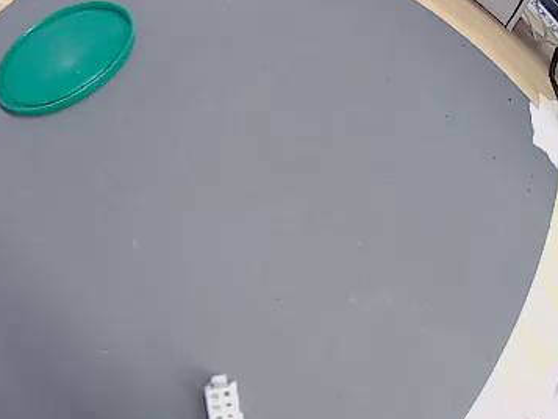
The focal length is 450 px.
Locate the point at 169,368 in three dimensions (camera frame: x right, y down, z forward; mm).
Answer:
(-41, 60, 159)

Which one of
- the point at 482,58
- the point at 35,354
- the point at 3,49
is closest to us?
the point at 35,354

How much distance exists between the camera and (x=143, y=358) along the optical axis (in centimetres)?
15.9

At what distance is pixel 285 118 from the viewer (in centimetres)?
19.9

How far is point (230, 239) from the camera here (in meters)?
0.18

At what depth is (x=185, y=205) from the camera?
18.1 cm

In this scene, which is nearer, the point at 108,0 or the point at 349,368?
the point at 349,368

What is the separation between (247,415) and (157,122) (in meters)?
0.13

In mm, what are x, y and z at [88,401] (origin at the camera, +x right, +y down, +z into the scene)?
(-75, 75, 150)

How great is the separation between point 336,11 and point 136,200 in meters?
0.16

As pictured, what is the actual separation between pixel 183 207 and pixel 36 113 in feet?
0.32

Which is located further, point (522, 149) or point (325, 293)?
point (522, 149)

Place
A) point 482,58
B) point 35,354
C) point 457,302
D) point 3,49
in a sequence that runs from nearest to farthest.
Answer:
point 35,354 < point 457,302 < point 3,49 < point 482,58

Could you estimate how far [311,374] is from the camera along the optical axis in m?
0.16

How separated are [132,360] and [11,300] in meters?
0.06

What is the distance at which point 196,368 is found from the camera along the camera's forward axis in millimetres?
160

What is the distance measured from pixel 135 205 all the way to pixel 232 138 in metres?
0.05

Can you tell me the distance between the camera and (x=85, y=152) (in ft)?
0.61

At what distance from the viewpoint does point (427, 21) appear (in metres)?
0.24

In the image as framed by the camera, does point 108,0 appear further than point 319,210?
Yes

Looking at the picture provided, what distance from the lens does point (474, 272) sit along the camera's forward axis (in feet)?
0.61

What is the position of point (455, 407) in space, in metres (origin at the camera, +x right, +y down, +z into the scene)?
(0.084, 0.084, 0.163)

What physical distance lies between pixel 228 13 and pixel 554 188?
8.89 inches
